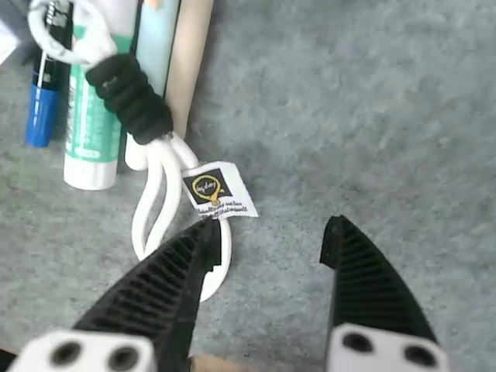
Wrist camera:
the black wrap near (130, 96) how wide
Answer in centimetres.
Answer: 1.5 centimetres
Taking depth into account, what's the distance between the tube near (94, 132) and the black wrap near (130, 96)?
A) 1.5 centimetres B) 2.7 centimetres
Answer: B
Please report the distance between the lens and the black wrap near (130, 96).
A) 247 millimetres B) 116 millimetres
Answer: B
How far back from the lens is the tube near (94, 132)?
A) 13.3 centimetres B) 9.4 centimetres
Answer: A
